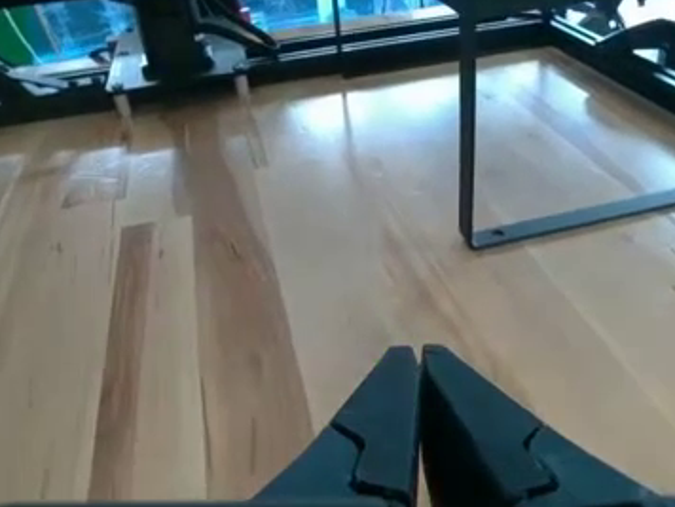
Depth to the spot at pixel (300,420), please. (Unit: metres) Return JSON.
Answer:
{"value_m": 0.254}
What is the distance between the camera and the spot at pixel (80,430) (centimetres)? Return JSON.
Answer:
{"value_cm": 26.3}
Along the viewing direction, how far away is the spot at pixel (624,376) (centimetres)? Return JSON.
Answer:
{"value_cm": 25.5}
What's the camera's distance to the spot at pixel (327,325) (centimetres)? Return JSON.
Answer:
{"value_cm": 30.2}
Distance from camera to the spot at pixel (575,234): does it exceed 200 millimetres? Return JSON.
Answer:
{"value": true}
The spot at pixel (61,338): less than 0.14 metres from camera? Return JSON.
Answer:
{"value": false}
